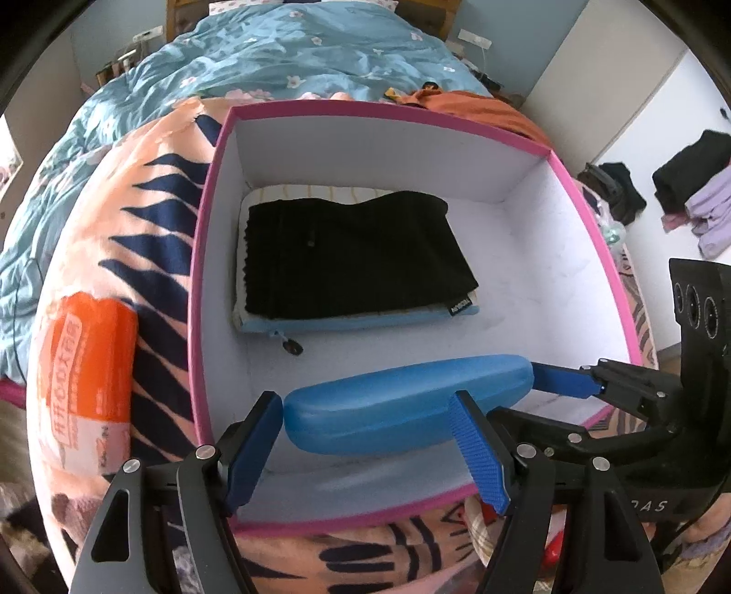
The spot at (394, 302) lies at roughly 0.196 m from the camera.
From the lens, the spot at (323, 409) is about 0.108 m away.
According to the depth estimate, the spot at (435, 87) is 0.623 m from the camera.
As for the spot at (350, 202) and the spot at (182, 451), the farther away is the spot at (350, 202).
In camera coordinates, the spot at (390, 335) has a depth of 0.215 m.
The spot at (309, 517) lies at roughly 0.091 m from the camera.
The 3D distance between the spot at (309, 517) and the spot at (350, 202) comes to 0.231 m.
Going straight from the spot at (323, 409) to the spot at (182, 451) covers 0.139 m.
